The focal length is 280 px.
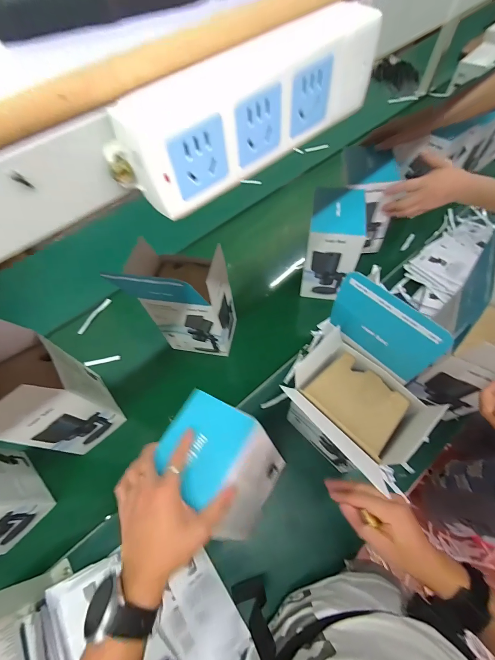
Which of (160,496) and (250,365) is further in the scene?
(250,365)

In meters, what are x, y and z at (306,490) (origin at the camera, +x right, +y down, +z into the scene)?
(0.122, 0.332, 0.585)

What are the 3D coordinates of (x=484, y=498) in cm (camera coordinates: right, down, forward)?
(48.5, 34.5, 57.9)

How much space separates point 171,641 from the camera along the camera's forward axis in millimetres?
450

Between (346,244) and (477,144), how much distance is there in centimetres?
60.1

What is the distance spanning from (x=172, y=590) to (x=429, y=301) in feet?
2.700

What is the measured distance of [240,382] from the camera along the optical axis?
846 millimetres

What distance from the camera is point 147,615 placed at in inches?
10.45

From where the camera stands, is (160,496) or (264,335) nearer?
(160,496)

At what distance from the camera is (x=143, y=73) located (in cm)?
13.2

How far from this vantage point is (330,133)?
1.138 meters

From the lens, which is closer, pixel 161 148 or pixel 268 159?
pixel 161 148

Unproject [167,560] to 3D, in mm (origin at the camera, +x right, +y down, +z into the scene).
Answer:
(-81, 233, 287)

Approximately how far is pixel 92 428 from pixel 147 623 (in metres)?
0.416

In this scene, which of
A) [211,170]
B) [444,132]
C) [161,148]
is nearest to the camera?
[161,148]

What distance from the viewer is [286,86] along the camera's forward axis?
15.5 centimetres

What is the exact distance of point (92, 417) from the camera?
0.573 m

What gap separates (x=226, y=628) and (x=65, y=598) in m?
0.264

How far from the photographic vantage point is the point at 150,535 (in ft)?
0.985

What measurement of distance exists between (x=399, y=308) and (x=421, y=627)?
0.375 metres

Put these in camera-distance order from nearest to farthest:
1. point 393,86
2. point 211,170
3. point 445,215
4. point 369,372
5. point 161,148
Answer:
1. point 161,148
2. point 211,170
3. point 369,372
4. point 445,215
5. point 393,86

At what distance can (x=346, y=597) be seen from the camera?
15.28 inches

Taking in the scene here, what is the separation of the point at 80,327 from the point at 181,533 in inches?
26.49
